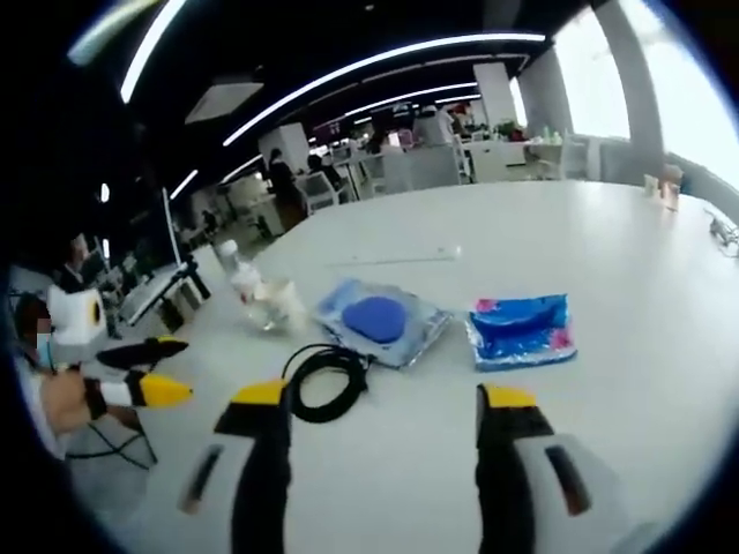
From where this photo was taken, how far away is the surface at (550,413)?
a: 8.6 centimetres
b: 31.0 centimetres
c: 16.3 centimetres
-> c
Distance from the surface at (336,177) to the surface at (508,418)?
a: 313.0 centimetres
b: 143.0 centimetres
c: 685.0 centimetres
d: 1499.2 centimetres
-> a
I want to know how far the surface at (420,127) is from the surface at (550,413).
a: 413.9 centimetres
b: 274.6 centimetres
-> b
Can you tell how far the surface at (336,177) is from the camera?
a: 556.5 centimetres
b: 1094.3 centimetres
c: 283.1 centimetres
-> c
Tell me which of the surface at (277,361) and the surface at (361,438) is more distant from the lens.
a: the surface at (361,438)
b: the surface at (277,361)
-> b
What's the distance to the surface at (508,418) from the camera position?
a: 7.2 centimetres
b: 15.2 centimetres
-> a
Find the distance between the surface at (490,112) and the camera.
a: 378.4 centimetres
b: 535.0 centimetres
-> a
